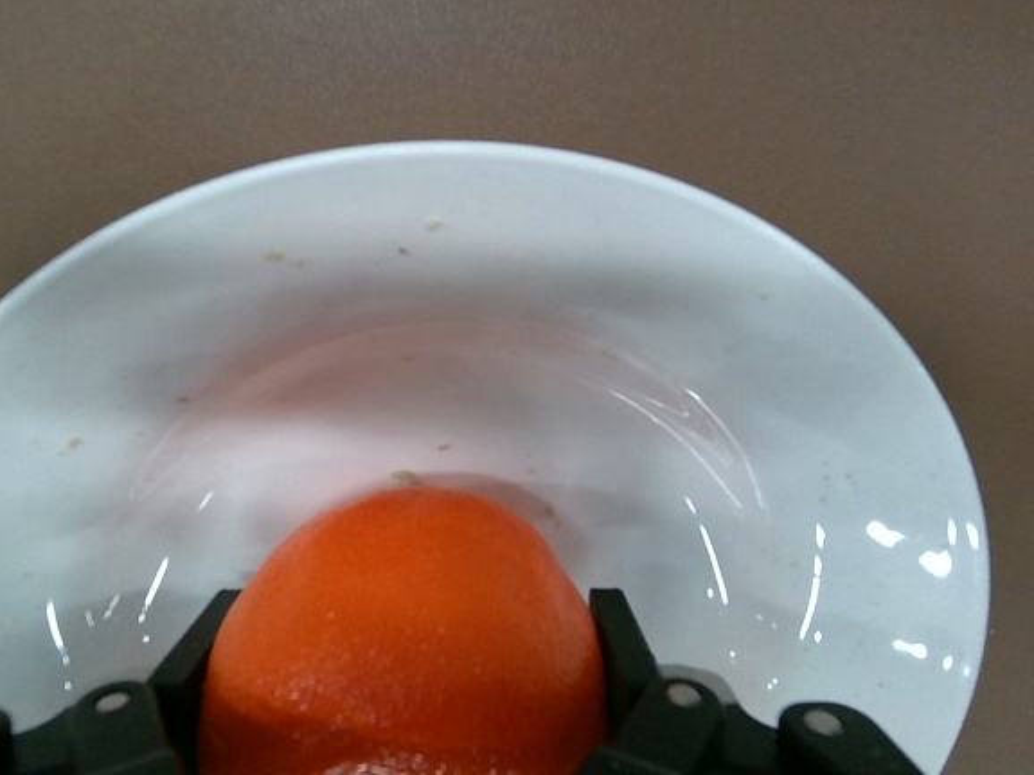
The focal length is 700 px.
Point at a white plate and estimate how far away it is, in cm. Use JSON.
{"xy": [563, 326], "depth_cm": 13.8}
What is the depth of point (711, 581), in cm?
15.9
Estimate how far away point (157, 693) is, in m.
0.115
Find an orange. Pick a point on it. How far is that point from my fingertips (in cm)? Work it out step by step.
Where the fingertips would meet: pixel (420, 614), depth ≈ 16.4 cm
Orange: pixel (412, 635), depth ≈ 10.5 cm
Ahead = object depth - fingertip depth = 10.5 - 16.4 = -5.9 cm
Right of the fingertips ≈ 0.3 cm
Down from the fingertips ≈ -1.9 cm
Total distance = √(ahead² + right² + down²) = √((-5.9)² + 0.3² + (-1.9)²) = 6.2 cm
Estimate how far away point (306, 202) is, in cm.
10.9
